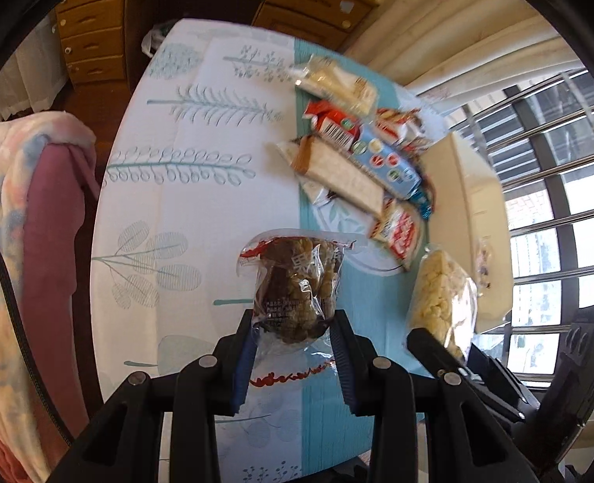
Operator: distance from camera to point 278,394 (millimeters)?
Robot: 203 millimeters
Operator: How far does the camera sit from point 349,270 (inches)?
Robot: 10.4 inches
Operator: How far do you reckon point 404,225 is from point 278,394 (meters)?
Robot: 0.251 meters
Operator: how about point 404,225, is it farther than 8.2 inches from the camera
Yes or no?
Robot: yes
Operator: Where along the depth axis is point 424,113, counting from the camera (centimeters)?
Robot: 44.0 centimeters
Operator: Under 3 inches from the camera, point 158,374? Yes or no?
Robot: no
